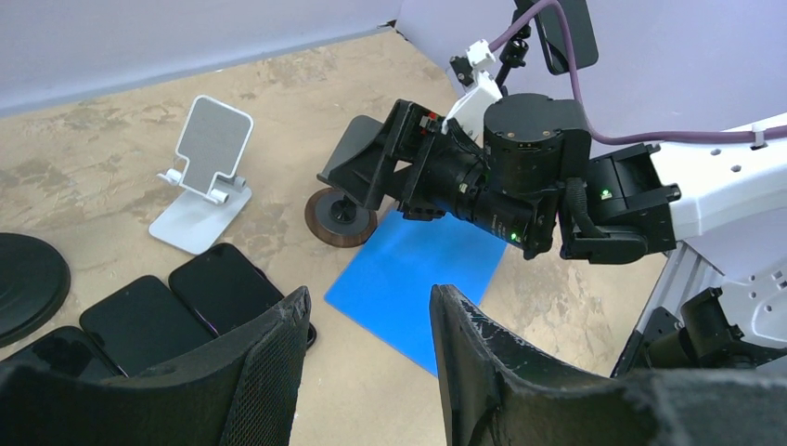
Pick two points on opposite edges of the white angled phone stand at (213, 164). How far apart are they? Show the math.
Physical size ≈ 15.9 cm
Endpoints: (174, 245), (240, 111)
Size in pixels = √((240 − 174)² + (245 − 111)²) = 149 px
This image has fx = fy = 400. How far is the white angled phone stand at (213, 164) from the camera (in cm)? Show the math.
Distance from the camera = focal length × physical size ÷ size in pixels = 400 × 15.9 ÷ 149 = 42.7 cm
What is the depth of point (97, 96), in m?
0.51
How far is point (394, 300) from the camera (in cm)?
46.9
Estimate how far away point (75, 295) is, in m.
0.37
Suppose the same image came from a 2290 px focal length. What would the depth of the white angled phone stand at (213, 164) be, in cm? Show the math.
Distance from the camera = focal length × physical size ÷ size in pixels = 2290 × 15.9 ÷ 149 = 244.4 cm
